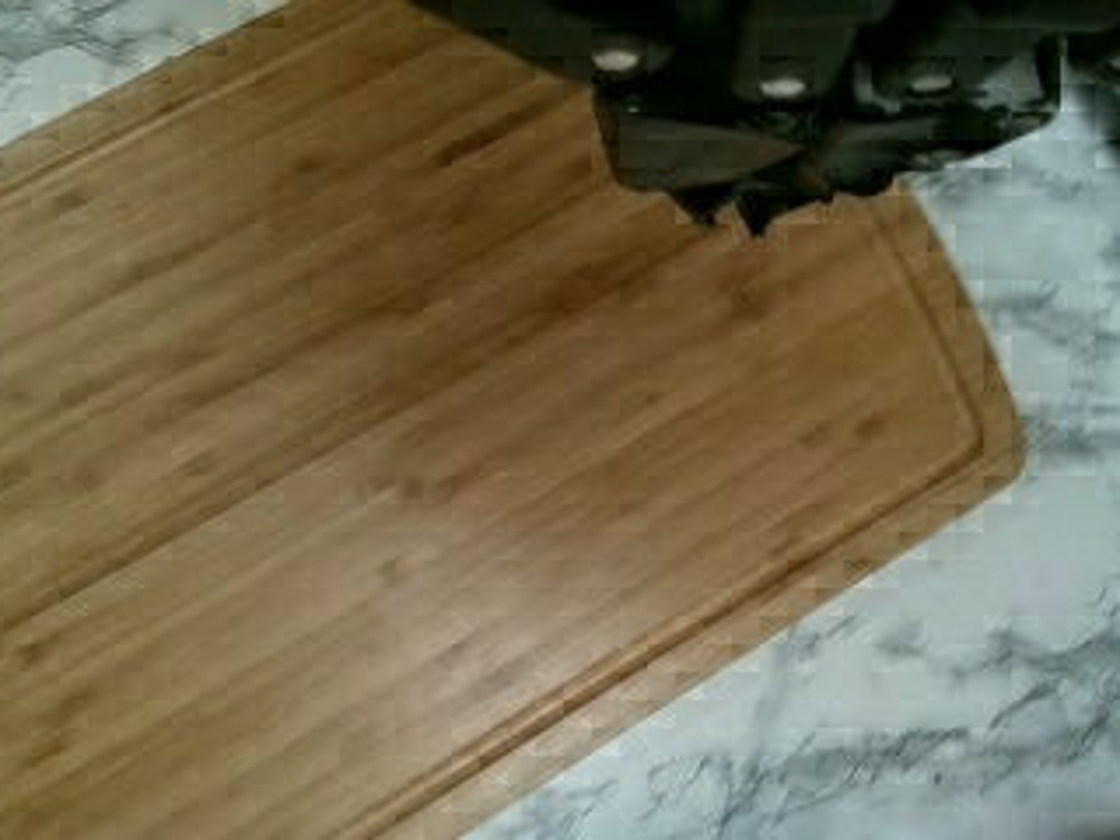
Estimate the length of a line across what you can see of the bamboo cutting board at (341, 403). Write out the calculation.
Real size ≈ 29.7 cm
Endpoints: (171, 63), (533, 786)
Apparent size = sqrt((533 - 171)^2 + (786 - 63)^2) = 809 px
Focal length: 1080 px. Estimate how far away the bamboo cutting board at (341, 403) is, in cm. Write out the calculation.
Distance from the camera = focal length * real size / apparent size = 1080 * 29.7 / 809 = 39.6 cm
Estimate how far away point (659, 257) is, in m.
0.404
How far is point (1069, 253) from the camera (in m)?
0.433
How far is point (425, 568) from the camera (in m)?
0.378
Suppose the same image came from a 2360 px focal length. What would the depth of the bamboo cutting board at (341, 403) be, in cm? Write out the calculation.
Distance from the camera = focal length * real size / apparent size = 2360 * 29.7 / 809 = 86.6 cm
